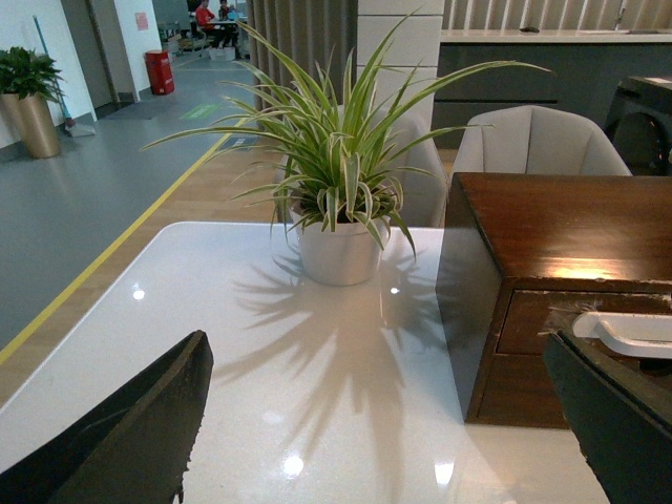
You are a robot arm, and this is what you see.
Of the two, the surface at (347, 395) and the surface at (470, 459), which one is farther back?
[A] the surface at (470, 459) [B] the surface at (347, 395)
[B]
Guess how far the surface at (134, 277) is from the lens.
[A] 0.728 meters [B] 1.550 meters
[A]
Would the surface at (376, 280) be more than 1 meter from the camera in this shot?
[A] Yes [B] No
[B]
Depth estimate for the surface at (201, 473), please.
[A] 0.429 meters [B] 0.747 meters
[A]
Which sits closer to the camera, the surface at (441, 421) or the surface at (110, 339), in this frame?
[A] the surface at (110, 339) [B] the surface at (441, 421)
[B]
